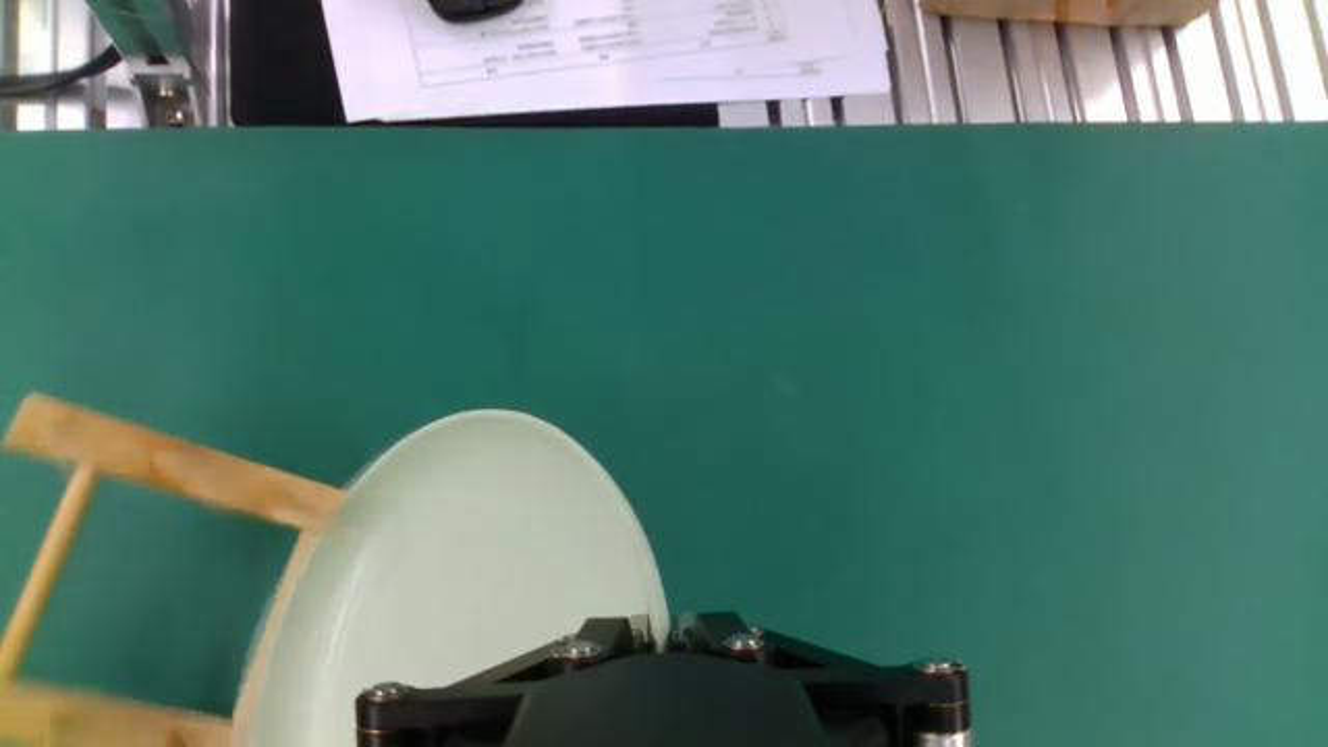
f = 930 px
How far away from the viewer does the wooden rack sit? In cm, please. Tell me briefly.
The depth is 43.4 cm.
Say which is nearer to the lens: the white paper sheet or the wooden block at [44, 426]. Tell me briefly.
It's the wooden block.
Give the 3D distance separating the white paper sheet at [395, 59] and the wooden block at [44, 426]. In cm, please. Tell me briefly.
Looks like 24.9 cm.
